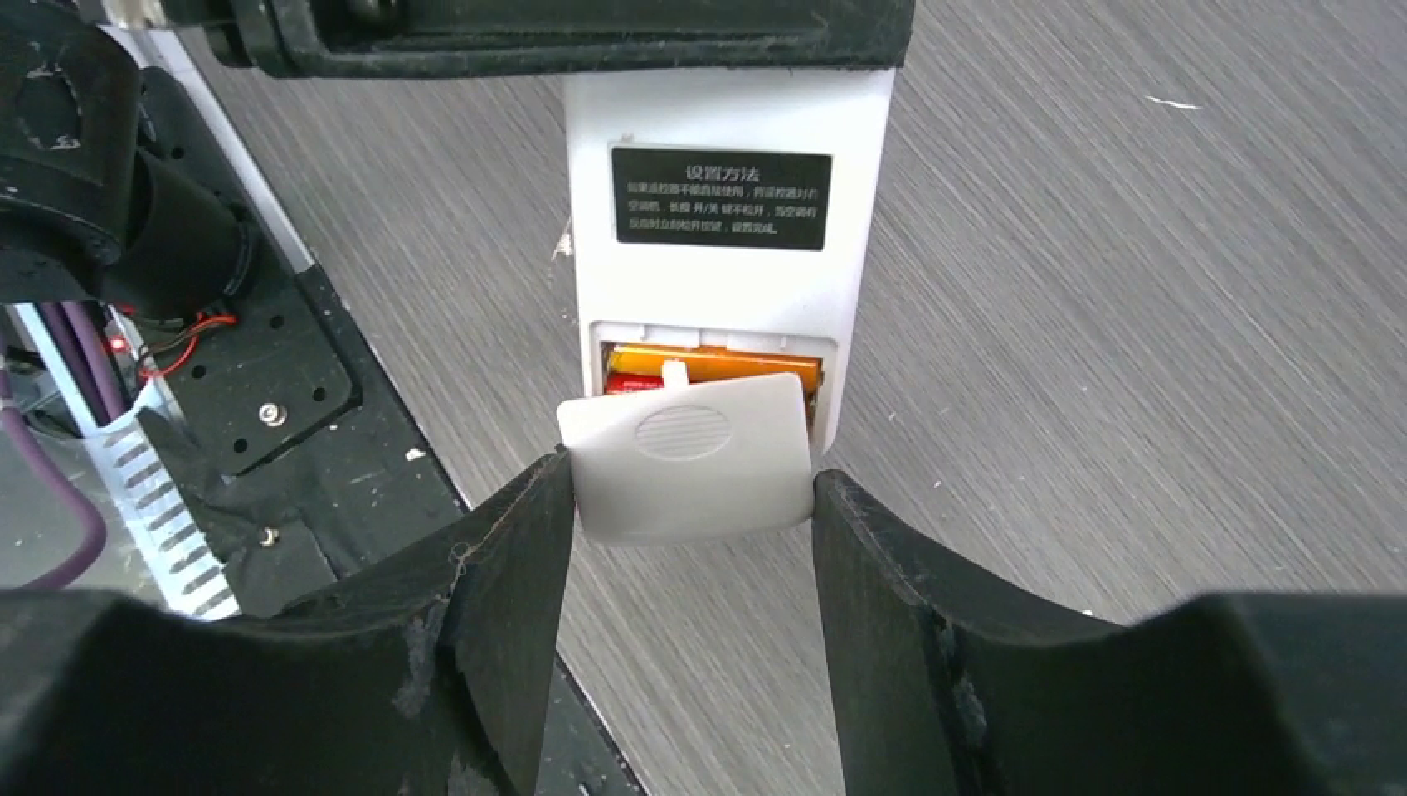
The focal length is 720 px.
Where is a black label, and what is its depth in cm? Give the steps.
Pixel: (696, 198)
Edge pixels: (614, 194), (826, 203)
Size in pixels = √((826 - 614)² + (203 - 194)²) = 212 px
True size ≈ 3.7 cm
Distance from the camera = focal length · true size / size in pixels = 720 · 3.7 / 212 = 12.6 cm
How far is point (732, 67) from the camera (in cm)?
10.1
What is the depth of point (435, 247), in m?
0.333
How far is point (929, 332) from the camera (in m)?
0.319
